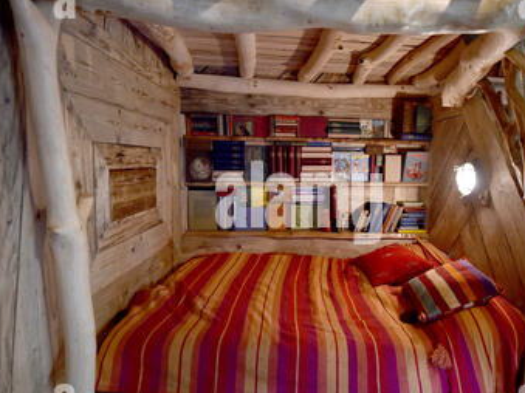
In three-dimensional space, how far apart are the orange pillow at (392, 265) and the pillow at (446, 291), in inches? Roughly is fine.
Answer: 23 in
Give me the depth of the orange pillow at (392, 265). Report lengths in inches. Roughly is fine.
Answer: 95 in
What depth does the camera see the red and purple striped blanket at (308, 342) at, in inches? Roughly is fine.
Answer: 66 in
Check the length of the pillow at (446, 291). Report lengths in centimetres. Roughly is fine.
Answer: 43 cm
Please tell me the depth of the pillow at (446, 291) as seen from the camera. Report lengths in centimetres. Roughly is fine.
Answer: 184 cm
